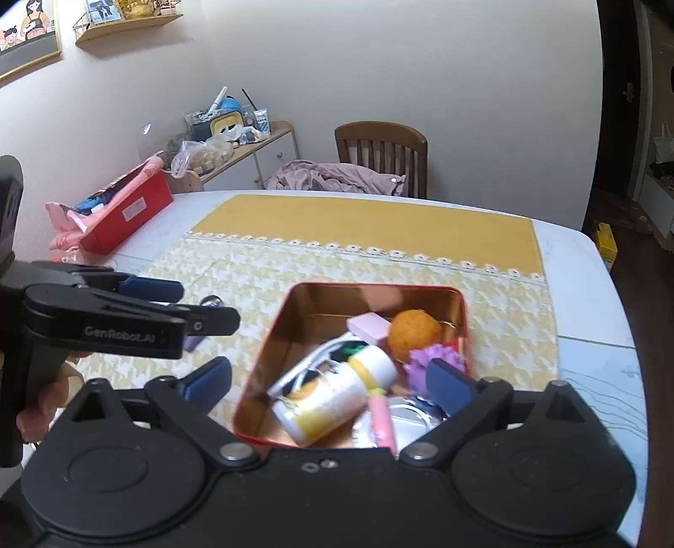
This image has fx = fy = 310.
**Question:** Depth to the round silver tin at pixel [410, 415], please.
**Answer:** About 23.5 centimetres

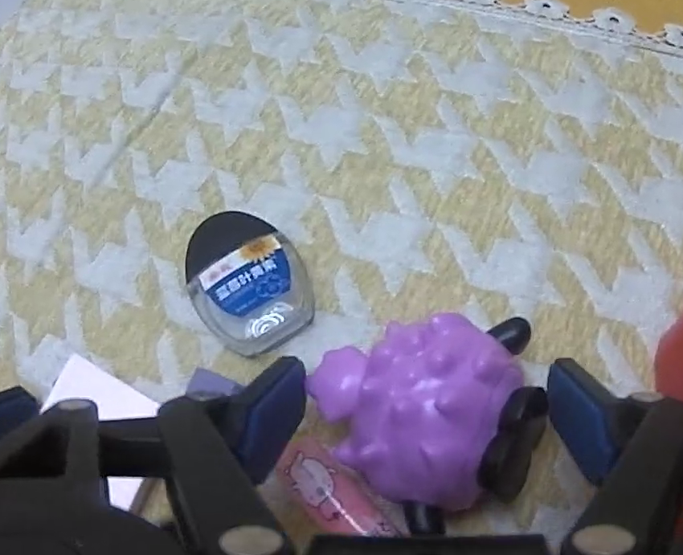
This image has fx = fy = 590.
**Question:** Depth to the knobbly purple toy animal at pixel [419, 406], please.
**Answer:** About 13.8 centimetres

